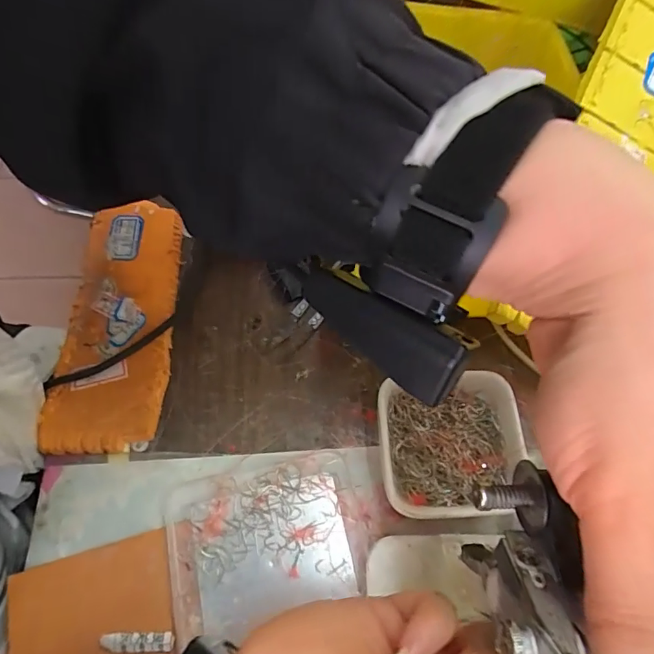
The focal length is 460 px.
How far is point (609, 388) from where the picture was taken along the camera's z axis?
119 mm

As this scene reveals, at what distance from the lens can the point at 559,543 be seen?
0.493 feet

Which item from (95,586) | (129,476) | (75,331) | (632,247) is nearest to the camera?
(632,247)

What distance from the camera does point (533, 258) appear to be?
0.132m

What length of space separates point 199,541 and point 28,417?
0.122 metres

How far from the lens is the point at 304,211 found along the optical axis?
0.507ft

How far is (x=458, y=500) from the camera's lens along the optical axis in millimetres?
262

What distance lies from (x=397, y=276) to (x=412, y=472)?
0.148 meters

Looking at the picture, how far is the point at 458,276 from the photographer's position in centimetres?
14.7

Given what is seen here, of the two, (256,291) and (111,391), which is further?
(256,291)

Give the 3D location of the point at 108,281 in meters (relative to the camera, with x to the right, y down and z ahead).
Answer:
(-0.152, -0.031, 0.323)

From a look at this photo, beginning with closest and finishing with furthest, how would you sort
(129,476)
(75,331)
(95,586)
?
1. (95,586)
2. (129,476)
3. (75,331)

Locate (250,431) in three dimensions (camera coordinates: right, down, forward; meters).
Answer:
(-0.049, 0.066, 0.294)

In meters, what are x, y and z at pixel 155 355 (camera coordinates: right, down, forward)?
(-0.112, 0.019, 0.300)

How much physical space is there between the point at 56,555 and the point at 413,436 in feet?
0.699

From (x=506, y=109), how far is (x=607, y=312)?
0.208 ft

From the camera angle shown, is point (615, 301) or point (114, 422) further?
point (114, 422)

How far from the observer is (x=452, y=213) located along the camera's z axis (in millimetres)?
136

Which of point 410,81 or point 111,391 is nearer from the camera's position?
point 410,81

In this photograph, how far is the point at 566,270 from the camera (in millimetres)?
128

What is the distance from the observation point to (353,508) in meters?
0.269

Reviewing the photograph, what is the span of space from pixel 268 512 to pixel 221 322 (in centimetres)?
13.0

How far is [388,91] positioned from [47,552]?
0.288 m
